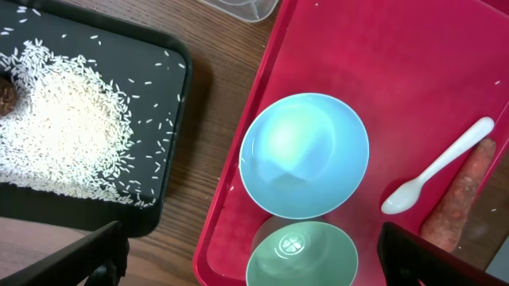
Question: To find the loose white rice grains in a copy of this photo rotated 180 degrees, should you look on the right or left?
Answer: Right.

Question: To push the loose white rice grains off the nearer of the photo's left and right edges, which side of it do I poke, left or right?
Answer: Right.

